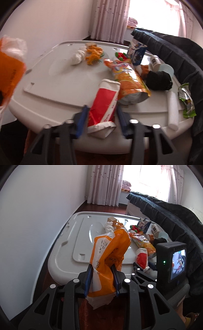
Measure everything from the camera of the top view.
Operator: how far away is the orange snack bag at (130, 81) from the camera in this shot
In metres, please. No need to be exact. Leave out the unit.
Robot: 0.13
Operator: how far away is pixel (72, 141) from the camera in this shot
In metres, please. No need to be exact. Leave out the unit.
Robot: 0.05
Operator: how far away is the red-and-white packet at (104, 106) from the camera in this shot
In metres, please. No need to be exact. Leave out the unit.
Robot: 0.10
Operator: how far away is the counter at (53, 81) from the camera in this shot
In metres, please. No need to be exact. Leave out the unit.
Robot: 0.16
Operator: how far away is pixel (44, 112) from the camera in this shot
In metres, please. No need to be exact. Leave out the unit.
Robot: 0.10
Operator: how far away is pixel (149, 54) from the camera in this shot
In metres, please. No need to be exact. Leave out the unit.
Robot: 0.37
